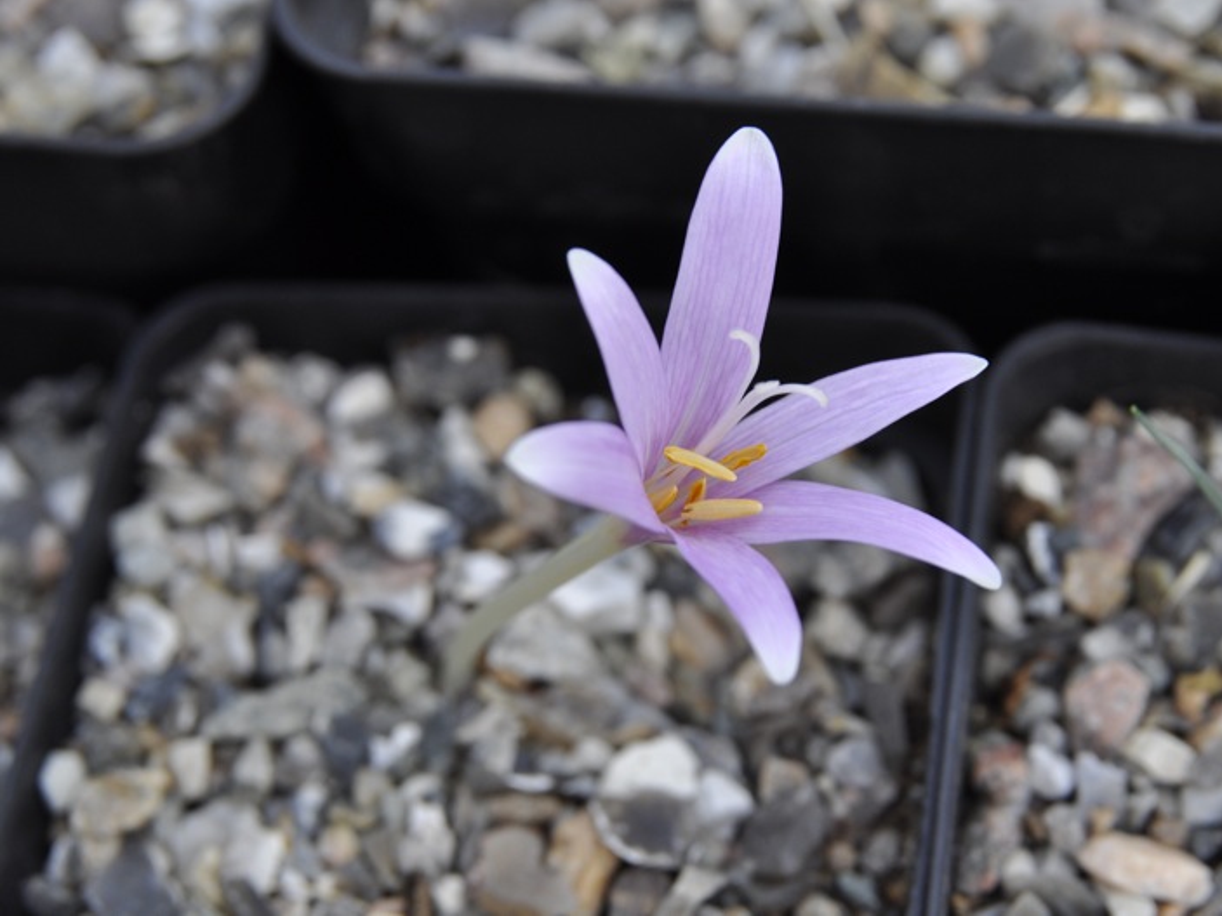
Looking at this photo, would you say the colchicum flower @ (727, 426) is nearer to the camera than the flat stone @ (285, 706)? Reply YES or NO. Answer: YES.
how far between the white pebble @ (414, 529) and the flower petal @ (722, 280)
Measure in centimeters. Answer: ~7.1 centimetres.
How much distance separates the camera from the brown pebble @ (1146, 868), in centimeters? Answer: ~23.5 centimetres.
